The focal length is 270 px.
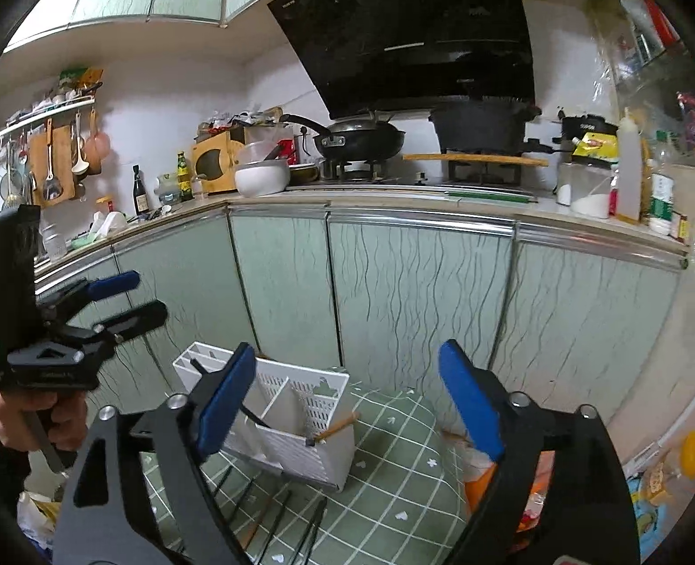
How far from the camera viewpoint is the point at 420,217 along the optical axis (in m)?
0.543

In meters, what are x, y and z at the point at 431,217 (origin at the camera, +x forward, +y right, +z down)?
(0.531, 0.172, -0.131)

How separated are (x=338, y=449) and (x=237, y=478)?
0.198 metres

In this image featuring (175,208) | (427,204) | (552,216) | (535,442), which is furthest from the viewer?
(175,208)

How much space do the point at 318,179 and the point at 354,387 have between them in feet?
2.647

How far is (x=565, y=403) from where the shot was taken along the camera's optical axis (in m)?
0.469

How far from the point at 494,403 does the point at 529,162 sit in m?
0.657

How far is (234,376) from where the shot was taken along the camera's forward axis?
0.092 m

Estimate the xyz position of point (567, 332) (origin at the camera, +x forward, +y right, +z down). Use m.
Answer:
(0.428, 0.457, 0.107)

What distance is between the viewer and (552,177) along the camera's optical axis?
71.5 cm

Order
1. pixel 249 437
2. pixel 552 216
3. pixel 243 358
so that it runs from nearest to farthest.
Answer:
pixel 243 358 < pixel 249 437 < pixel 552 216

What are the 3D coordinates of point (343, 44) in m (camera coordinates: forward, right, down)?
(0.731, -0.012, -0.881)

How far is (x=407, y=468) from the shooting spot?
337mm

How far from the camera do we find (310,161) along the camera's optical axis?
3.419ft

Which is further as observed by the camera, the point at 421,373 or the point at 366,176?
the point at 366,176

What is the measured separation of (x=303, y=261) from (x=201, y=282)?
40.2cm

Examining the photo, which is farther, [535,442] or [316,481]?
[316,481]

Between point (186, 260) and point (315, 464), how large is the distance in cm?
78.6

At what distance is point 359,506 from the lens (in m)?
0.285

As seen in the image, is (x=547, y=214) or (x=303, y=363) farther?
(x=303, y=363)

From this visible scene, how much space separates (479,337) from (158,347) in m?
0.957

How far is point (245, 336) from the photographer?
1.089m

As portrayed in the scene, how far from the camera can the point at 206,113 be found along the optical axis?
1175 mm
